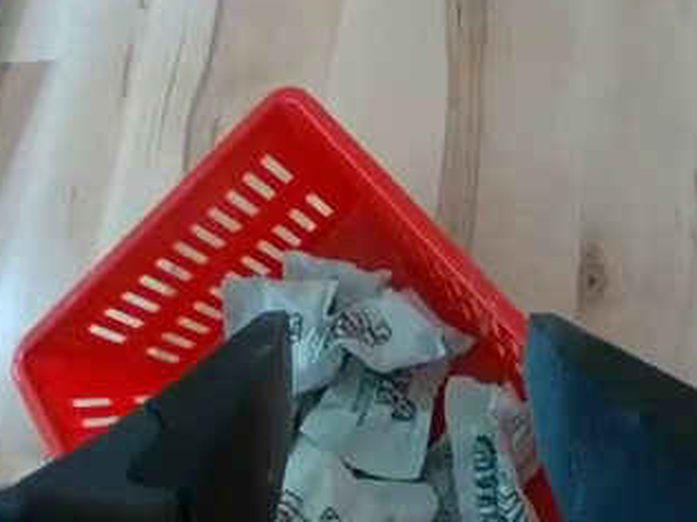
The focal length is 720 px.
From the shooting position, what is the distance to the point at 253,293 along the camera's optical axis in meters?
0.213

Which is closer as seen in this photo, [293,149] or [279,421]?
[279,421]

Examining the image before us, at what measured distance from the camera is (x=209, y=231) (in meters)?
0.206

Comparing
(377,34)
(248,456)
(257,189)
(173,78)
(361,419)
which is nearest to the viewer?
(248,456)

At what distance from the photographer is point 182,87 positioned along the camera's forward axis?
0.904 ft

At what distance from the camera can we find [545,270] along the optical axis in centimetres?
21.0

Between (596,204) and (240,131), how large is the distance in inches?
4.12

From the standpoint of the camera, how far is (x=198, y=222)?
0.202 metres

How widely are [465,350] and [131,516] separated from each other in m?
0.164

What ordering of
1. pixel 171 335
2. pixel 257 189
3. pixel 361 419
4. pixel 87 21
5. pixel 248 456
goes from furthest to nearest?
pixel 87 21 → pixel 171 335 → pixel 257 189 → pixel 361 419 → pixel 248 456

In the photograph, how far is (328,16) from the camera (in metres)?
0.259

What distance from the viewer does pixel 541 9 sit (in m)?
0.229

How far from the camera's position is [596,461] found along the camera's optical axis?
0.083 meters

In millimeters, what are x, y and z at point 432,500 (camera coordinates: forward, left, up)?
(183, -21, -60)

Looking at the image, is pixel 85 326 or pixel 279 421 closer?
pixel 279 421

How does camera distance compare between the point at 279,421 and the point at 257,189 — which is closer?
the point at 279,421

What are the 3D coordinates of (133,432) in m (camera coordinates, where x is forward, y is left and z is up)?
(0.069, 0.021, -0.016)

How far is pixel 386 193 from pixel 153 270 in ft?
0.248

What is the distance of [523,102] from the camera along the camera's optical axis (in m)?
0.224

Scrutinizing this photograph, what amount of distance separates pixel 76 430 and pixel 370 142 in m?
0.126

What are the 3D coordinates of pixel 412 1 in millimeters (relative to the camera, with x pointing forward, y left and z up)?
(247, -22, 91)

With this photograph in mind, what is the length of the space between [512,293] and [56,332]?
0.427ft

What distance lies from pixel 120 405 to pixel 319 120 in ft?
0.349
